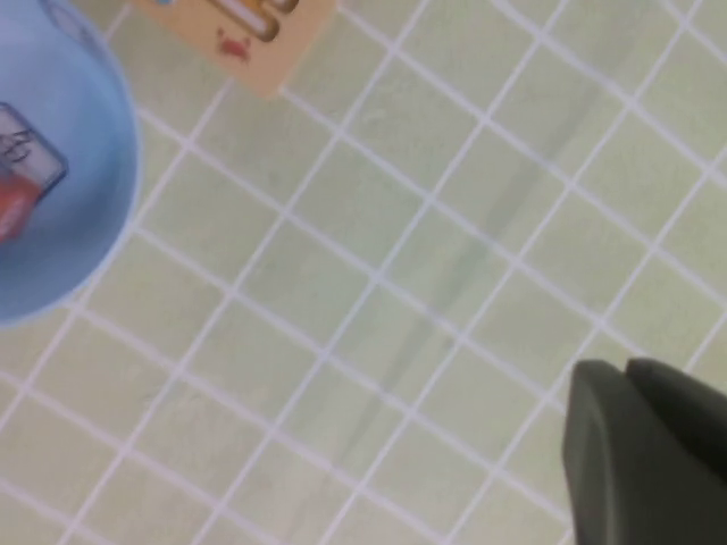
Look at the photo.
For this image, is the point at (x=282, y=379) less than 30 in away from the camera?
yes
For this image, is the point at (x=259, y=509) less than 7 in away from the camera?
no
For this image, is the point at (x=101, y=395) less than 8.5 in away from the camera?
no
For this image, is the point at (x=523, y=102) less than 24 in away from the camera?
yes
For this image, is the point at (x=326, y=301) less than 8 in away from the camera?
no
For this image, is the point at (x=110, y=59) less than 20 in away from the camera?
yes
